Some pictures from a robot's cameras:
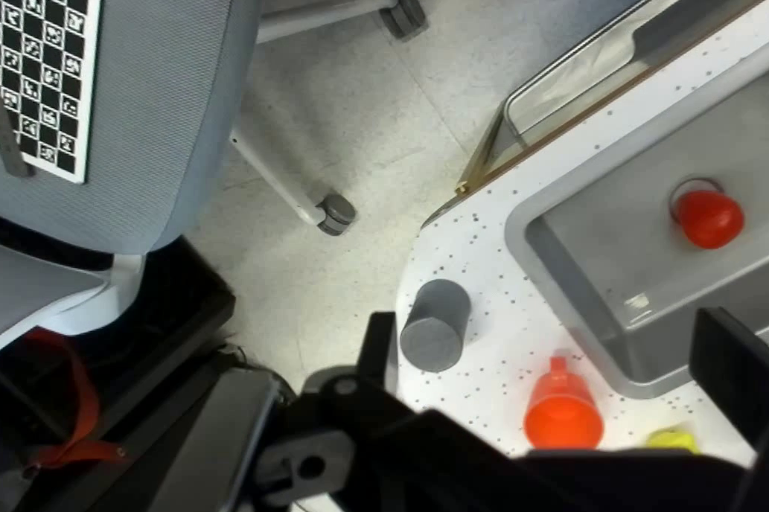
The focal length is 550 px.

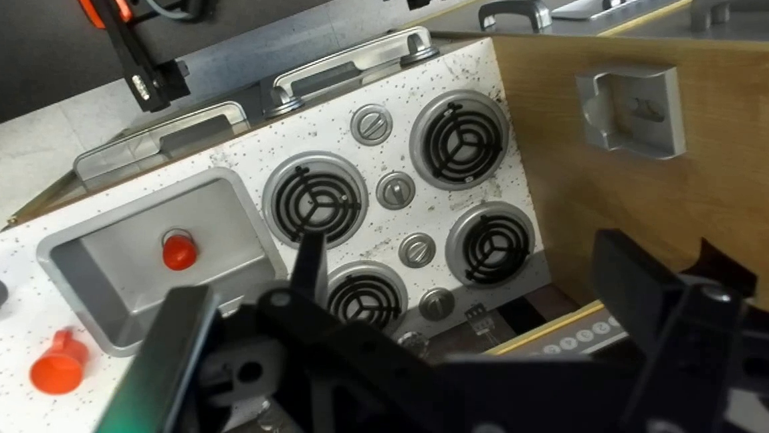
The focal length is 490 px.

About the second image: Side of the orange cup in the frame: left.
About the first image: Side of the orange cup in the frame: right.
